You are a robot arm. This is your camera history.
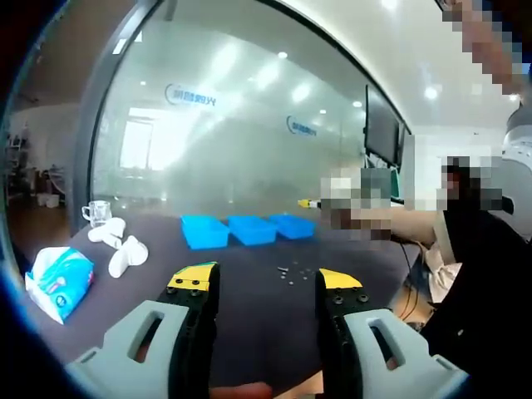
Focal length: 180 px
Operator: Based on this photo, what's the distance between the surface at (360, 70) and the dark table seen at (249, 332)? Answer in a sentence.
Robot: I'd say 85.2 inches.
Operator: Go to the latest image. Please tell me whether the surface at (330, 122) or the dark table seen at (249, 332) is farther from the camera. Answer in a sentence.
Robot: The surface at (330, 122) is further away.
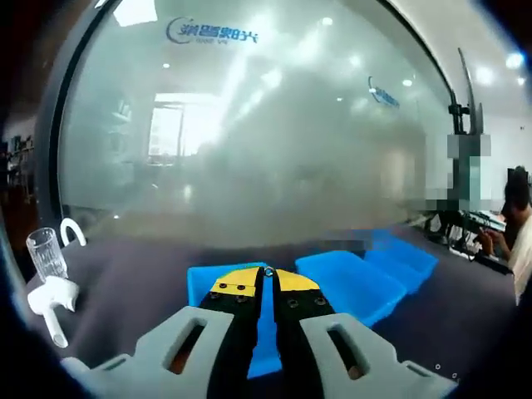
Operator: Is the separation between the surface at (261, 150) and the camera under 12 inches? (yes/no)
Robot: No
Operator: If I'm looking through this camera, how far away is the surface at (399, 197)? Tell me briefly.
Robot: Looks like 26.4 inches.
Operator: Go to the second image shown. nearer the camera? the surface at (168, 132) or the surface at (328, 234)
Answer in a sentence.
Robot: It looks like the surface at (168, 132) is nearer.
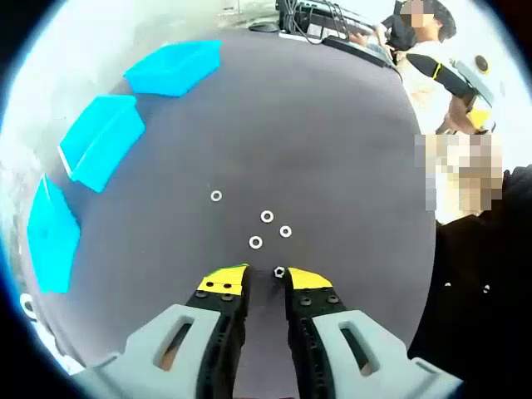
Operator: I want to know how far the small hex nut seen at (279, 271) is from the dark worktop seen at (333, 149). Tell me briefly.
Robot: approx 5.3 inches
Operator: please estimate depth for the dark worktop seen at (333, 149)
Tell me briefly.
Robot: 7.1 inches from the camera.
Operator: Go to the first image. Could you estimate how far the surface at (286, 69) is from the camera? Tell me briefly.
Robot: About 34.0 inches from the camera.
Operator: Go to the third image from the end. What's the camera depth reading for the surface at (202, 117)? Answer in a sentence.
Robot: That's 26.4 inches.
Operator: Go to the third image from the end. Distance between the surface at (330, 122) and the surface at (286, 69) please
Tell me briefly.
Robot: Best guess: 19.4 inches.
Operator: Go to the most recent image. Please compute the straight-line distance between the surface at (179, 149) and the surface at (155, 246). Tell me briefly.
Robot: Around 4.0 inches, point to point.
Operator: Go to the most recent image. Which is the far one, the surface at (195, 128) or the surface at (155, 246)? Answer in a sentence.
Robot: The surface at (195, 128) lies farther out.
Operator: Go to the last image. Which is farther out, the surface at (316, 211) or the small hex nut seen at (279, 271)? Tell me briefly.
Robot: Probably the surface at (316, 211).
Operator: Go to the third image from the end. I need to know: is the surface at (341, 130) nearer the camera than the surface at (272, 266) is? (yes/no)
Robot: No
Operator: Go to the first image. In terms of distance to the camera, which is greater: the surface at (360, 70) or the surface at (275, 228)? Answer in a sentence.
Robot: That's the surface at (360, 70).
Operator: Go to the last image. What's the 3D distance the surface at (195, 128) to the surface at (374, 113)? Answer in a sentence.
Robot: It's about 10.1 inches.
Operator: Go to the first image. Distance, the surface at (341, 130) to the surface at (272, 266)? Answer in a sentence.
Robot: I'd say 46.2 inches.
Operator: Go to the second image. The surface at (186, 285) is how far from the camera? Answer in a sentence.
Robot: It's about 9.5 inches away.
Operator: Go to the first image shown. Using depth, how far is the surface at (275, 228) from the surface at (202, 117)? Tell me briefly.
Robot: Approximately 21.8 inches.
